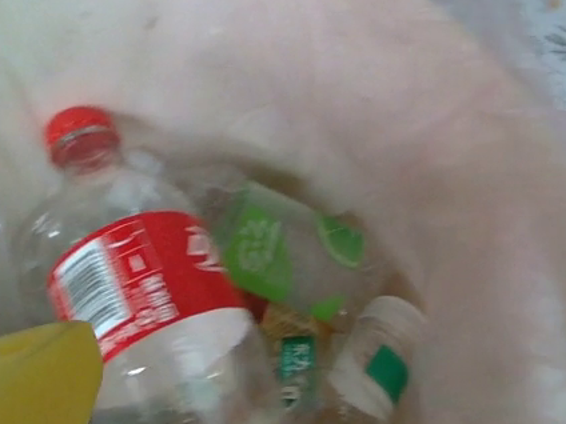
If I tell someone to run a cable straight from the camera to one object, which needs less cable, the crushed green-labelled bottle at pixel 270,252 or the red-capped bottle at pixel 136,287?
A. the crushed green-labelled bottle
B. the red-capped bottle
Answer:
B
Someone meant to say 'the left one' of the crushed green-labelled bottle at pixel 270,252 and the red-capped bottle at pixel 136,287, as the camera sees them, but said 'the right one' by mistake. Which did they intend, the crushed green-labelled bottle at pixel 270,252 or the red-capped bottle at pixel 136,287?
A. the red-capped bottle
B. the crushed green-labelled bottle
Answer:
A
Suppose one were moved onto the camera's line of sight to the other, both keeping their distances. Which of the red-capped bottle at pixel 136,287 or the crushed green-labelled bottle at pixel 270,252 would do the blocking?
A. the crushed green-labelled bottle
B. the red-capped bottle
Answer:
B
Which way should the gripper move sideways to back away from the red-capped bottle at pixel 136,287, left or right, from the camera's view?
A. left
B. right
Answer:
B
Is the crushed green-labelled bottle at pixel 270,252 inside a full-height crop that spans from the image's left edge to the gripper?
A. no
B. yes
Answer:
B
